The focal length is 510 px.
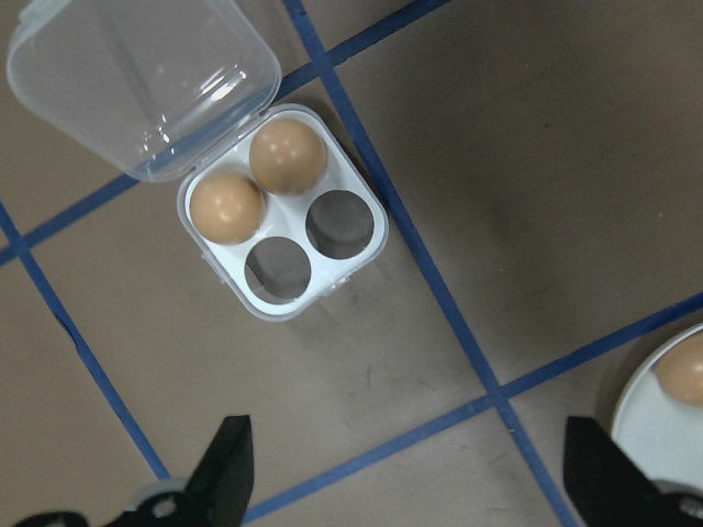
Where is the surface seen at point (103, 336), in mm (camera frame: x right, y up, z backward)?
(-175, -50, -353)

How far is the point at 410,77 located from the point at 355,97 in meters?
0.04

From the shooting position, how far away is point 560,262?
32.0 cm

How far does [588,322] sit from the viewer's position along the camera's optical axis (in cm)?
32.4

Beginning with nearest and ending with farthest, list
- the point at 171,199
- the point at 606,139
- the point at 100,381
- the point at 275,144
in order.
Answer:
1. the point at 275,144
2. the point at 606,139
3. the point at 171,199
4. the point at 100,381

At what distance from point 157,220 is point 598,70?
289 mm

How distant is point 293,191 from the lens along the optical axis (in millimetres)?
277

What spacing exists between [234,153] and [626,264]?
24.8cm

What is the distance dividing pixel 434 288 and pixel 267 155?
0.14 meters

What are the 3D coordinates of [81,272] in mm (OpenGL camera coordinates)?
(-187, -6, -346)

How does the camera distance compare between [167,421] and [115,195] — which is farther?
[167,421]

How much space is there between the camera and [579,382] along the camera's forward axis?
0.33 m

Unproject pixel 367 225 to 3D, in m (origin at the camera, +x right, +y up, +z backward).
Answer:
(0.007, 0.023, -0.308)

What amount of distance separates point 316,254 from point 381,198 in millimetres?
56

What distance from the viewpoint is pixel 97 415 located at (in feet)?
1.19

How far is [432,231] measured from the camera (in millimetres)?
323

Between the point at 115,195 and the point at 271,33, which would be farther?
the point at 115,195

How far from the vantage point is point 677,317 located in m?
0.32

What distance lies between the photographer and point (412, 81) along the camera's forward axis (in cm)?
30.9

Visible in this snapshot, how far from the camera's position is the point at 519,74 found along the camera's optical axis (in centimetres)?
30.3

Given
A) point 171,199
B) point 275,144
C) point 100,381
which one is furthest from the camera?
point 100,381

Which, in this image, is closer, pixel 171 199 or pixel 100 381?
pixel 171 199

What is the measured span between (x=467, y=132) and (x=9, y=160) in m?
0.30
